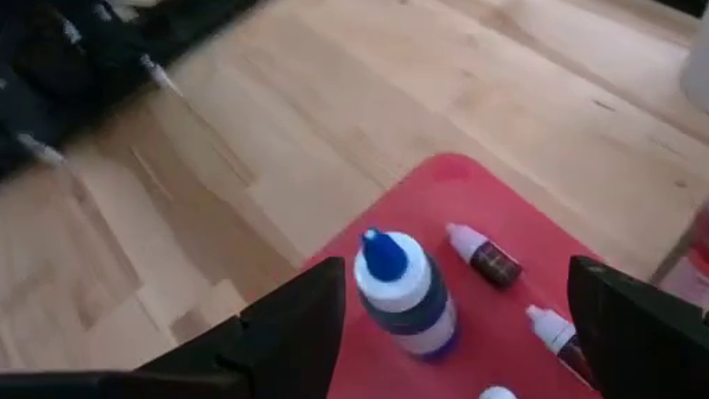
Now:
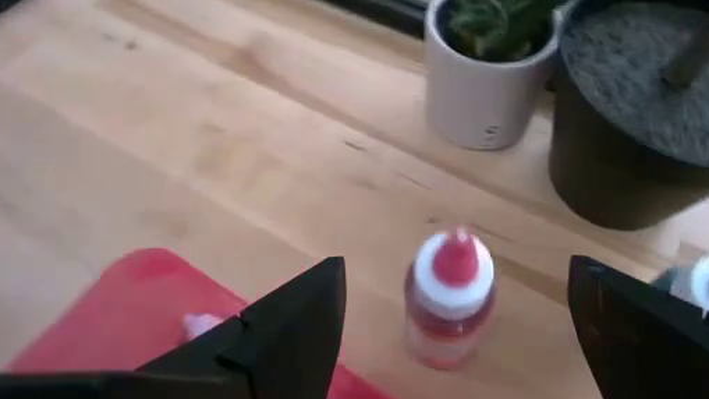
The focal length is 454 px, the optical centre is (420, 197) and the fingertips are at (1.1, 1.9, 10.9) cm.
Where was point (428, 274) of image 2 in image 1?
out of view
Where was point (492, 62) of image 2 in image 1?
out of view
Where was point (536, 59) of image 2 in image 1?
out of view
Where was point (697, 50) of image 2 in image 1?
out of view
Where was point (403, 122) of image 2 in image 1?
[656, 89]
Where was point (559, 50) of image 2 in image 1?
out of view
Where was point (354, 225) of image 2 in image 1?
[598, 177]
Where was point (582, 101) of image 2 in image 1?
out of view
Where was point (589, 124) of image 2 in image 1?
out of view
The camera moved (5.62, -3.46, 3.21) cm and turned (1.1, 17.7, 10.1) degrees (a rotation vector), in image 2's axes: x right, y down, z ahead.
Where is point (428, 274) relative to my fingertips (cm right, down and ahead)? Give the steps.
Same point in image 1: out of view, so can't triangulate
Estimated depth ~ 15.2 cm
Right of the camera = (x - centre x) * depth / focal length = (428 - 420) * 15.2 / 454 = 0.3 cm
Down from the camera = (y - centre y) * depth / focal length = (274 - 197) * 15.2 / 454 = 2.6 cm
Offset = (right, down, depth) - fingertips = (0.3, 2.6, 15.2) - (1.1, 1.9, 10.9) = (-0.8, 0.7, 4.3) cm
Would closing now pinch that exact spot? no
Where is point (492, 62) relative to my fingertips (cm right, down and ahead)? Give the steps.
Same point in image 1: out of view, so can't triangulate
Estimated depth ~ 23.6 cm
Right of the camera = (x - centre x) * depth / focal length = (492 - 420) * 23.6 / 454 = 3.7 cm
Down from the camera = (y - centre y) * depth / focal length = (62 - 197) * 23.6 / 454 = -7.0 cm
Offset = (right, down, depth) - fingertips = (3.7, -7.0, 23.6) - (1.1, 1.9, 10.9) = (2.6, -8.9, 12.7) cm
Would closing now pinch that exact spot? no
